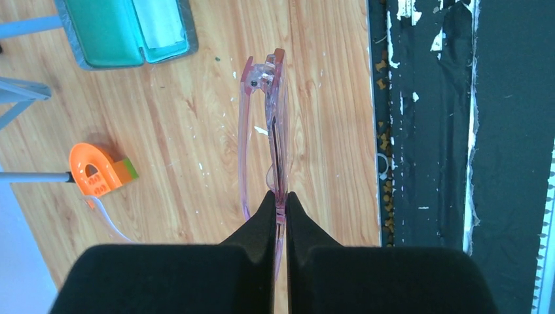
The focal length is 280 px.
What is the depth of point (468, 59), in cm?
21.7
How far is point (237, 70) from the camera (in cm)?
29.5
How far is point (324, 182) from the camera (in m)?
0.299
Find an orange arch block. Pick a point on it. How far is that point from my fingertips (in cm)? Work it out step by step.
Where the fingertips would meet: at (281, 195), depth ≈ 14.9 cm
Orange arch block: at (114, 174), depth ≈ 38.4 cm
Forward = object depth - fingertip depth = 38.4 - 14.9 = 23.5 cm
Right of the fingertips ≈ -22.9 cm
Down from the fingertips ≈ 0.2 cm
Total distance = √(forward² + right² + down²) = √(23.5² + (-22.9)² + 0.2²) = 32.8 cm
